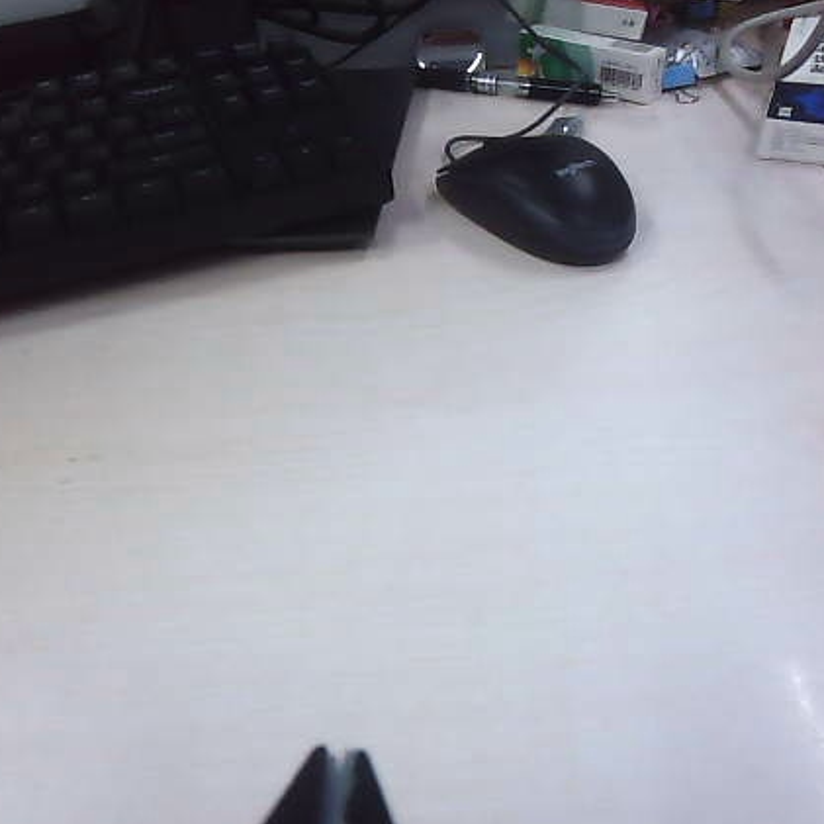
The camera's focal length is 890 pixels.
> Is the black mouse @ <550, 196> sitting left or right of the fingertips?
right
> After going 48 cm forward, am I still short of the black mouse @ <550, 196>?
no
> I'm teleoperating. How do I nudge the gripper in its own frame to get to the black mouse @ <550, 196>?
6.0 cm right, 2.8 cm down, 31.5 cm forward
